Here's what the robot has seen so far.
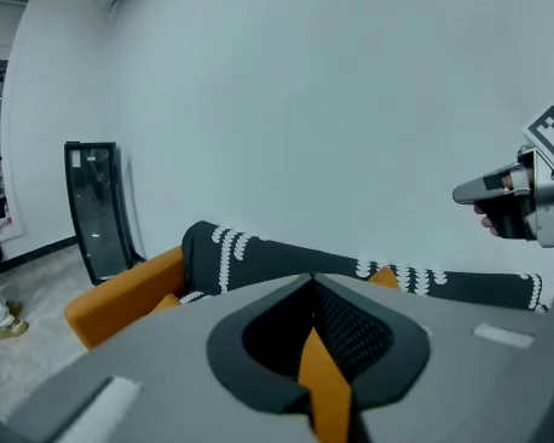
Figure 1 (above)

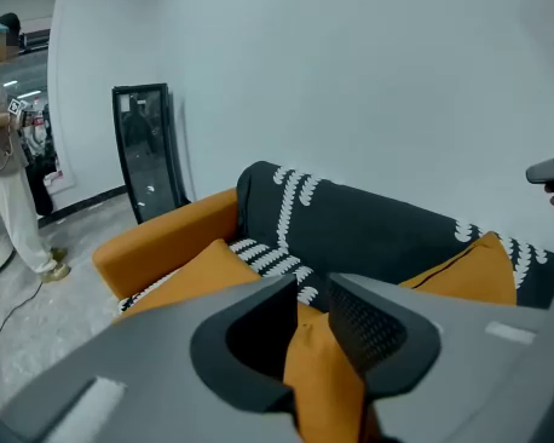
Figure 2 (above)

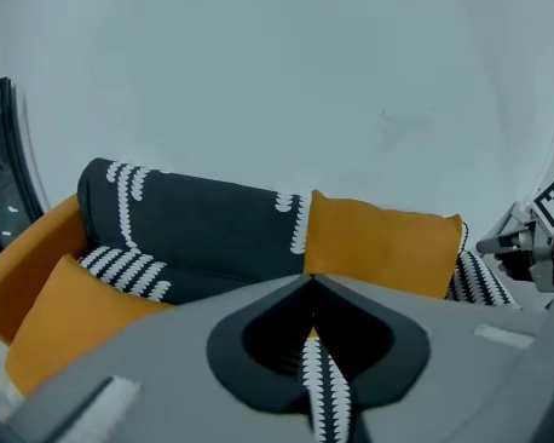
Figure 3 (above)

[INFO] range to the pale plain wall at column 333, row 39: 297 mm.
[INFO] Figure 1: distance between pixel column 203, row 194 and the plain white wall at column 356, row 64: 808 mm.
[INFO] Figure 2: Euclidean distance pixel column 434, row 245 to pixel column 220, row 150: 1001 mm.
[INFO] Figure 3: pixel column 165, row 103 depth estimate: 450 mm.
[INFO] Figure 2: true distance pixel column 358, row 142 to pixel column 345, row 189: 149 mm.
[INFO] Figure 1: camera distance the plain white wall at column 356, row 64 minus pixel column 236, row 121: -253 mm.
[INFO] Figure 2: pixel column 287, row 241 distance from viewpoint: 670 mm.
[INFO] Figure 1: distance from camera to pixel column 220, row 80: 631 mm.
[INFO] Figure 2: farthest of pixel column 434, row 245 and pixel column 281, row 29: Pixel column 281, row 29.
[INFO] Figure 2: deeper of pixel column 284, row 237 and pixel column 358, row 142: Pixel column 284, row 237.
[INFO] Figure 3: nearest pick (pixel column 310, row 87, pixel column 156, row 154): Pixel column 310, row 87.
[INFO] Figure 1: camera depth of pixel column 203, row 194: 844 mm.
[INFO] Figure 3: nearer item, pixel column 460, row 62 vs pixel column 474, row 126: Pixel column 460, row 62.
